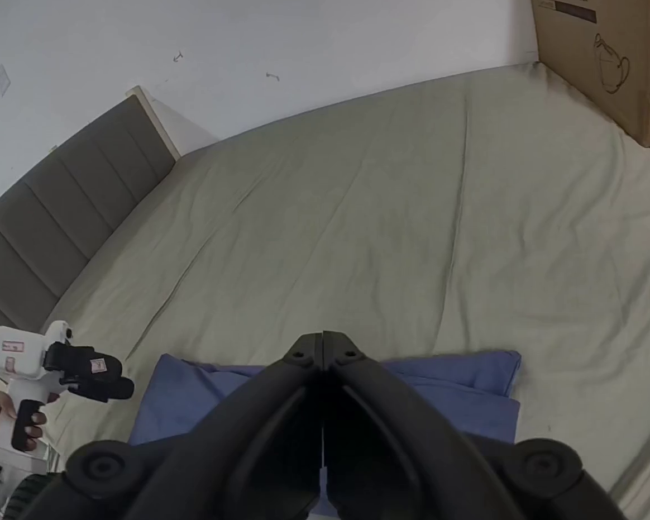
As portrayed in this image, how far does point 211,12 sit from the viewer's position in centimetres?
81.1

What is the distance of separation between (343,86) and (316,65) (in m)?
0.122

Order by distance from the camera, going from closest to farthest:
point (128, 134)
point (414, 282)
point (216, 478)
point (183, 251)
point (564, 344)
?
point (216, 478) → point (564, 344) → point (414, 282) → point (183, 251) → point (128, 134)

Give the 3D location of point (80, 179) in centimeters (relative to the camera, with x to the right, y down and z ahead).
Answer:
(-82.0, -23.5, 82.7)

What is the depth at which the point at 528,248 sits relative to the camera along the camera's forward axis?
362 mm

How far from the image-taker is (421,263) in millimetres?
416

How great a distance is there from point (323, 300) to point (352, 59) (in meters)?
0.849

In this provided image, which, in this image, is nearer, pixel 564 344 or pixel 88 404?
pixel 564 344

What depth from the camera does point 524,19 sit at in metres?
0.668

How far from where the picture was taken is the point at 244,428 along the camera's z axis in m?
0.065

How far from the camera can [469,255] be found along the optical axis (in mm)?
394

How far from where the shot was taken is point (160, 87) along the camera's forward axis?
1055 millimetres

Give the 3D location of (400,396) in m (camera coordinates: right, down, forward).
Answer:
(0.019, 0.035, 0.076)

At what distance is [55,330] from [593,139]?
966 millimetres

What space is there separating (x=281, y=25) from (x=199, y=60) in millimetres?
355

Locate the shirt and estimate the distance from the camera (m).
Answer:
[449, 378], 0.297 m

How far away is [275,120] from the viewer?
1.089 metres

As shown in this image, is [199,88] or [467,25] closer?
[467,25]
